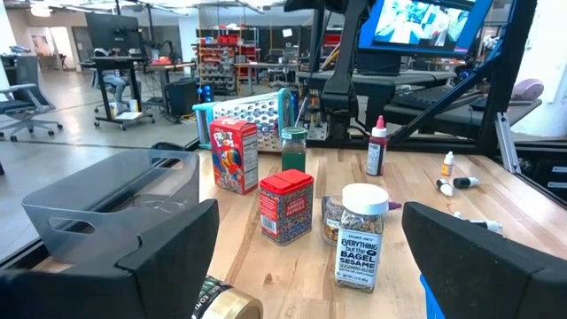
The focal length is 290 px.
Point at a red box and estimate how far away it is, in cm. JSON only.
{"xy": [233, 132], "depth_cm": 49.6}
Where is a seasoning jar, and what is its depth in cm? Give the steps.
Position in the image: (365, 198)
Edges: (339, 235), (381, 239)
Apparent size = sqrt((381 - 339)^2 + (239 - 235)^2) = 42 px
True size ≈ 4.4 cm
Depth = focal length * true size / apparent size = 290 * 4.4 / 42 = 30.4 cm
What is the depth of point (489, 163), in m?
0.668
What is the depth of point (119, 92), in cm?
350.1
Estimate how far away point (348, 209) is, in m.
0.304
